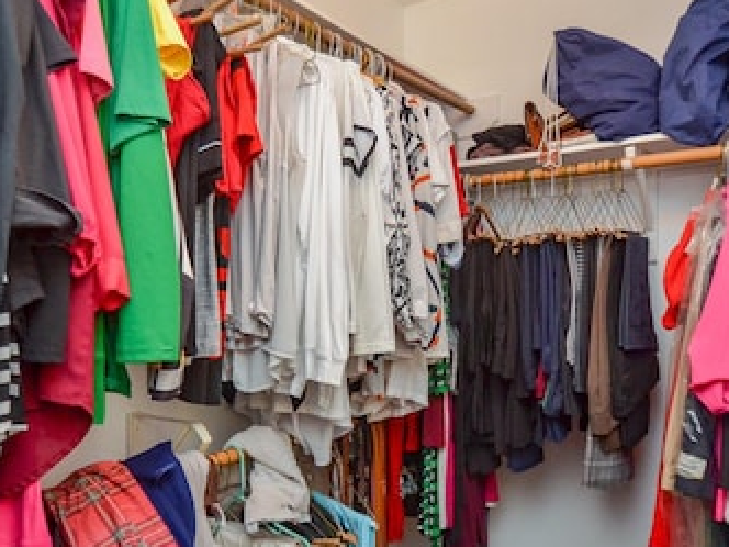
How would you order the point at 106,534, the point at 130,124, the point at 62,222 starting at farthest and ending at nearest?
the point at 106,534
the point at 130,124
the point at 62,222

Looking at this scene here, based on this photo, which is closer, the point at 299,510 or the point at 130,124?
the point at 130,124

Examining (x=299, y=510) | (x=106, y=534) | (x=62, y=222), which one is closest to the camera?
(x=62, y=222)

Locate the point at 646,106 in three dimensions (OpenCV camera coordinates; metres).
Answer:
(0.85, -0.51, 1.91)

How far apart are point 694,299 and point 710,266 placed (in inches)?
3.8

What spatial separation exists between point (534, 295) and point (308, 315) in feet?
3.09

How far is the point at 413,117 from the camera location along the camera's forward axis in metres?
1.78

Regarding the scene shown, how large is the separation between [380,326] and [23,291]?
0.82m

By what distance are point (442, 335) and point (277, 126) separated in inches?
29.3

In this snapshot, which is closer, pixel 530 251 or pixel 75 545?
pixel 75 545

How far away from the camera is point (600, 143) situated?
1.93 meters

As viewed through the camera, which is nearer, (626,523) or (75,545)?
(75,545)

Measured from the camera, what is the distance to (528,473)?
2.35 meters

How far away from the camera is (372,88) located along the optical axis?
62.7 inches

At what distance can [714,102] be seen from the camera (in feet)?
5.74

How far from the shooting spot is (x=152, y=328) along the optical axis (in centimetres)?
96

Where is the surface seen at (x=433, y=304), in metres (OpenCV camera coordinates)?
(0.18, 0.08, 1.66)

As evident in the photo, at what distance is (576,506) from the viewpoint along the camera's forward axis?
7.33 feet

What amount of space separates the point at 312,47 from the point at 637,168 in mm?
1040

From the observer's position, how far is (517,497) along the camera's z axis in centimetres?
237

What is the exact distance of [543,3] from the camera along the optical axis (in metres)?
2.36

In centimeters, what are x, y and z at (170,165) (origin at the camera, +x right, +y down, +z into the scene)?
(-34, -19, 108)

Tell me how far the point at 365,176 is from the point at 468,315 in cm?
75
